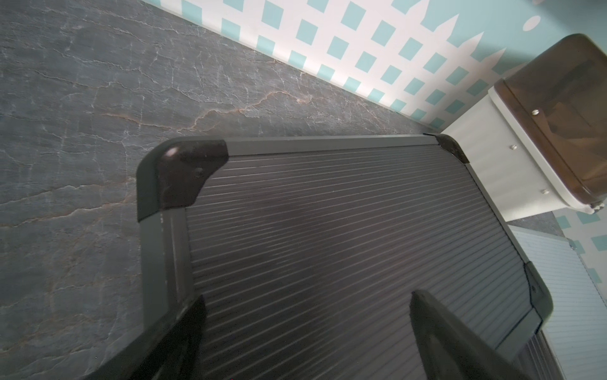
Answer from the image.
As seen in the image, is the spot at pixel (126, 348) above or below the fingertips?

below

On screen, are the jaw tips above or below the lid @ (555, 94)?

below

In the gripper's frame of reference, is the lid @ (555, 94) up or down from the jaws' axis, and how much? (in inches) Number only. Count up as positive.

+2.5

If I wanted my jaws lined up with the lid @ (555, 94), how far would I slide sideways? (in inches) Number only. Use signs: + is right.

+12.3

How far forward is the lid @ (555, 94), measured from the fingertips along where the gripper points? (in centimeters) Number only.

22.1

